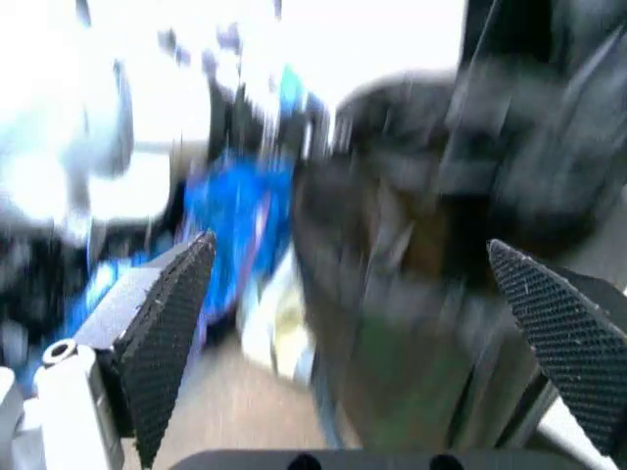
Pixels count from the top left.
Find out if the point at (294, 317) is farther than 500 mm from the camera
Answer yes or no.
yes
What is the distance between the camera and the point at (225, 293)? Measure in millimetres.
~653 mm
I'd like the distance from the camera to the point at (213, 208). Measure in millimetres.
~670 mm
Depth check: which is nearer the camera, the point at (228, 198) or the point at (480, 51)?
the point at (480, 51)
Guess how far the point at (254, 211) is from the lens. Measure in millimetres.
~701 mm
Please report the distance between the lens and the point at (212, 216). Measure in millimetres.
~670 mm
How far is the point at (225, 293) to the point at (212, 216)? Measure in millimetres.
~124 mm
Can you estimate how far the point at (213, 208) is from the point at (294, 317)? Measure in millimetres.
~251 mm
